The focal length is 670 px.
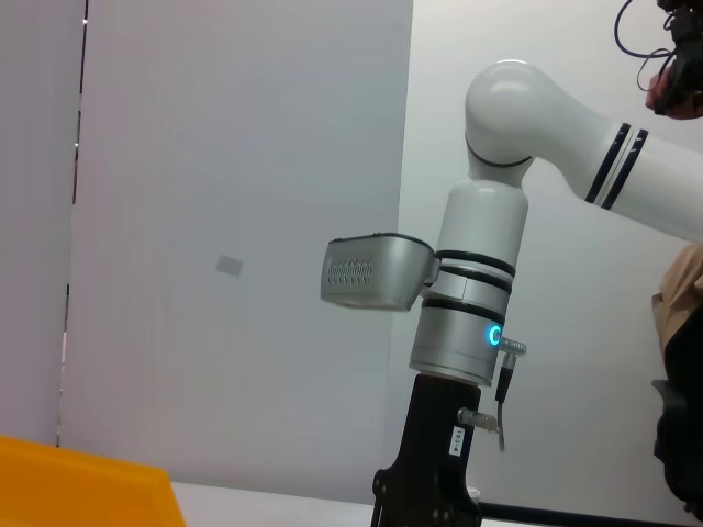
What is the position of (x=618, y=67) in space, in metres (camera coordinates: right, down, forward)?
(0.953, -0.690, 2.343)

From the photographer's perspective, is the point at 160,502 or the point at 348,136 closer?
the point at 160,502

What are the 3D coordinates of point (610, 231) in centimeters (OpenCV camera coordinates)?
(99.9, -13.1, 253.2)

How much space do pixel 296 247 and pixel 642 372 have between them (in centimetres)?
217.1

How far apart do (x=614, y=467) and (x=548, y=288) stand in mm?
745

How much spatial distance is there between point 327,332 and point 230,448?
0.19 metres

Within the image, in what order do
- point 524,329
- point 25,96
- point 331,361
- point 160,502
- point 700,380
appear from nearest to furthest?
point 160,502 < point 25,96 < point 331,361 < point 700,380 < point 524,329

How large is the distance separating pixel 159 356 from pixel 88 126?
0.29 m

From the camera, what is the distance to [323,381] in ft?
2.64

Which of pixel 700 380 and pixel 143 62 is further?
pixel 700 380

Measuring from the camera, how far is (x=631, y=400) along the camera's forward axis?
258.1 centimetres

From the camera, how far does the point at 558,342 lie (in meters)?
2.58

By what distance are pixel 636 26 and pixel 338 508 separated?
2242 mm

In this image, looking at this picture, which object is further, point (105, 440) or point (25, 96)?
point (105, 440)

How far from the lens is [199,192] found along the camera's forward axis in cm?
81.2

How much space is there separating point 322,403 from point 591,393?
2064 millimetres

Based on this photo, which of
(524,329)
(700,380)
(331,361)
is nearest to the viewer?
(331,361)

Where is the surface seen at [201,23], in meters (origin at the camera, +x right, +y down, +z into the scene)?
(-0.170, -0.289, 0.803)

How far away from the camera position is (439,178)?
2.46m

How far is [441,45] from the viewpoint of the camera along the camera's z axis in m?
2.40

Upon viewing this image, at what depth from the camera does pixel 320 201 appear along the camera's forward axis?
0.80 meters

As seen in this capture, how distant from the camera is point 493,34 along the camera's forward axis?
2.38 m

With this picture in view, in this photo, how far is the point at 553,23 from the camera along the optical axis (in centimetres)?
235.4
